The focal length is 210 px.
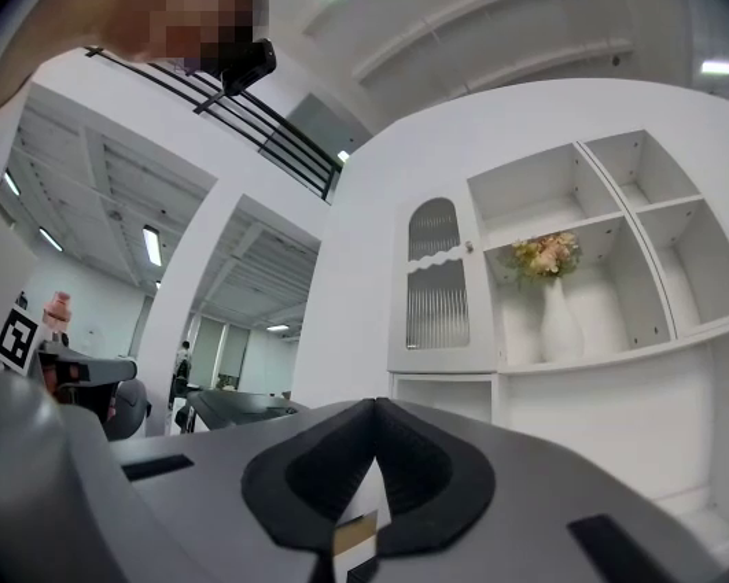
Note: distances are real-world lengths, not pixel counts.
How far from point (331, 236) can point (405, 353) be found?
142.8cm

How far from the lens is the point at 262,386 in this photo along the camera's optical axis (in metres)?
6.165

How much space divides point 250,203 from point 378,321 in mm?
1352

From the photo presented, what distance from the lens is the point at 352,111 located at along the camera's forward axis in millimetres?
2838

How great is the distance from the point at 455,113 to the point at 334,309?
5.832ft

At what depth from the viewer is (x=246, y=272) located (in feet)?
10.115

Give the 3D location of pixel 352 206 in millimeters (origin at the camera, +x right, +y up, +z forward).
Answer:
(-110, 732, 1712)

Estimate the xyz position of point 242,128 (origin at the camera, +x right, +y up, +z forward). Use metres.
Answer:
(-1.264, 1.670, 1.646)

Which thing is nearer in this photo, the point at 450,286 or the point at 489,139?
the point at 450,286

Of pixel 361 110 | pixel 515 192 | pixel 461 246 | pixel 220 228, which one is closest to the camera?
pixel 461 246

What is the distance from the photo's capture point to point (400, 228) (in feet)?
2.497

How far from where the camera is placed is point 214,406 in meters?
0.606

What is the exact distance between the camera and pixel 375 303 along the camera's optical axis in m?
1.073

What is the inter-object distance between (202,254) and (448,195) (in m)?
1.383

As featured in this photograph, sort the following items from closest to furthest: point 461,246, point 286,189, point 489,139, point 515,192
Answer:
point 461,246, point 515,192, point 489,139, point 286,189

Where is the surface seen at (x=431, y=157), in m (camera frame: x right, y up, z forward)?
(0.447, 0.919, 1.228)

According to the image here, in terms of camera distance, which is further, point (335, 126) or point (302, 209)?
point (335, 126)

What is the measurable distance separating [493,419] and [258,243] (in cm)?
267.9

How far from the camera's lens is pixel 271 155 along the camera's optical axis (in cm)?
184.1

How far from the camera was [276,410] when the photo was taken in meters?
0.665

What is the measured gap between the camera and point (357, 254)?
1.365m

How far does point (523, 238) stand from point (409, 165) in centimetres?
122.5
